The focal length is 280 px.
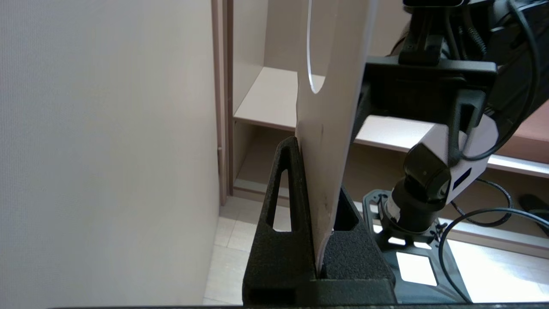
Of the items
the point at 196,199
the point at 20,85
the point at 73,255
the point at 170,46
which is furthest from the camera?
the point at 196,199

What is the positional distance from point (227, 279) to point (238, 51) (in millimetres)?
780

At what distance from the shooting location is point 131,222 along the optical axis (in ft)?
1.564

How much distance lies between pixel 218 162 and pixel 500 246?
4.123 feet

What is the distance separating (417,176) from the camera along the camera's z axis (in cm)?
45.5

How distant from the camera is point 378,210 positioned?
563mm

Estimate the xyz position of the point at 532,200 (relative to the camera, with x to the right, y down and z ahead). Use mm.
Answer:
(1267, 223, 1368)

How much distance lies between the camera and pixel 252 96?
115.9cm

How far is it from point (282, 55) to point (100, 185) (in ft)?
3.838

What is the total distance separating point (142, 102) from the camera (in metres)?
0.463

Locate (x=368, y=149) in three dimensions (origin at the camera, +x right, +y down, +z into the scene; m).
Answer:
(0.499, -0.029, 1.506)

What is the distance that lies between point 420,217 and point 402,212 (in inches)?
1.13

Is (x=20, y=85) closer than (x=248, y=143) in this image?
Yes

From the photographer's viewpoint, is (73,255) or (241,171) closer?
(73,255)

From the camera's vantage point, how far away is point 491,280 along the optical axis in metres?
1.095

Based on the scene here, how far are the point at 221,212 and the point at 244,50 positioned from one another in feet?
2.124

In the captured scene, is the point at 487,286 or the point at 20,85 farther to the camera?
the point at 487,286

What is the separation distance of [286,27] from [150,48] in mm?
978

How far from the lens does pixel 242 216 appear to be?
1.179 m

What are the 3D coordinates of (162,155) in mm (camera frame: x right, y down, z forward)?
(-229, 0, 570)

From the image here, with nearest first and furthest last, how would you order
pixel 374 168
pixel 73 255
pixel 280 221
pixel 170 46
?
pixel 73 255 < pixel 170 46 < pixel 280 221 < pixel 374 168

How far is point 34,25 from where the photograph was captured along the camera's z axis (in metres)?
0.256

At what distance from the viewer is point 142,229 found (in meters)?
0.515
